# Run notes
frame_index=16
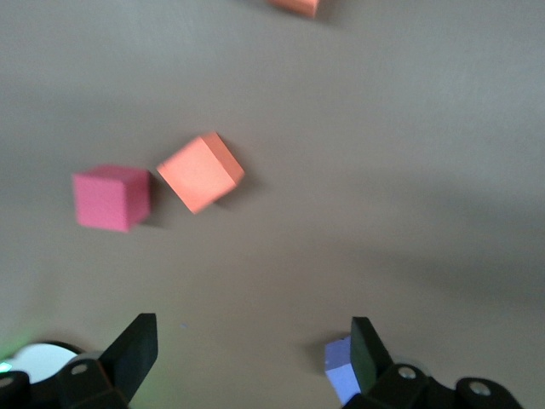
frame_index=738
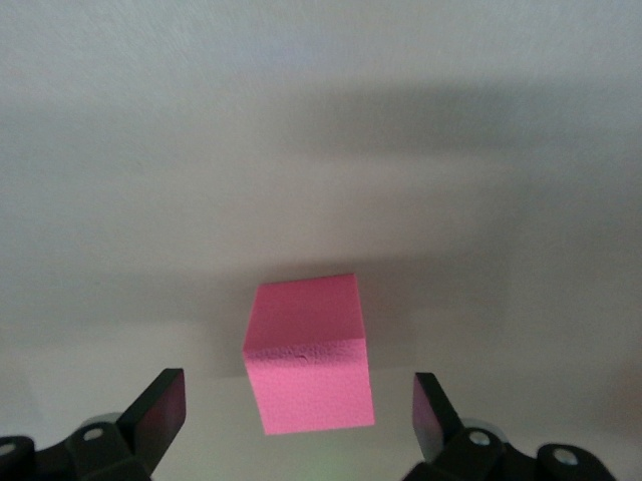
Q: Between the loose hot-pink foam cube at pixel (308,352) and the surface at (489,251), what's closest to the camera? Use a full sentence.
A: Between the loose hot-pink foam cube at pixel (308,352) and the surface at (489,251), the one that comes first in depth is the loose hot-pink foam cube at pixel (308,352).
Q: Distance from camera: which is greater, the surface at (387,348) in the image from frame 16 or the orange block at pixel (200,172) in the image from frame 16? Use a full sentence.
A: Of the surface at (387,348) in the image from frame 16 and the orange block at pixel (200,172) in the image from frame 16, the one sitting further away is the surface at (387,348) in the image from frame 16.
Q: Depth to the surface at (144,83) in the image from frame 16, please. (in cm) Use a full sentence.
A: The camera is separated from the surface at (144,83) in the image from frame 16 by 37.9 centimeters.
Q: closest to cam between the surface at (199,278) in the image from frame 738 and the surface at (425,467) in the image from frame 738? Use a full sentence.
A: Between the surface at (425,467) in the image from frame 738 and the surface at (199,278) in the image from frame 738, the nearer to the camera turns out to be the surface at (425,467) in the image from frame 738.
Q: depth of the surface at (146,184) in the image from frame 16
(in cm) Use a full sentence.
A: The range from the camera to the surface at (146,184) in the image from frame 16 is 41.3 centimeters.
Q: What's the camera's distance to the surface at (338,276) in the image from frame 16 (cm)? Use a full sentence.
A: The camera is separated from the surface at (338,276) in the image from frame 16 by 43.8 centimeters.
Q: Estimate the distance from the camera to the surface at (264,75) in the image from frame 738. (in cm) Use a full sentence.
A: In camera coordinates, the surface at (264,75) in the image from frame 738 has a depth of 18.4 centimeters.
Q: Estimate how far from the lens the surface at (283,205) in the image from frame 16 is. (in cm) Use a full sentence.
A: Looking through the camera, the surface at (283,205) in the image from frame 16 is about 41.3 centimeters away.
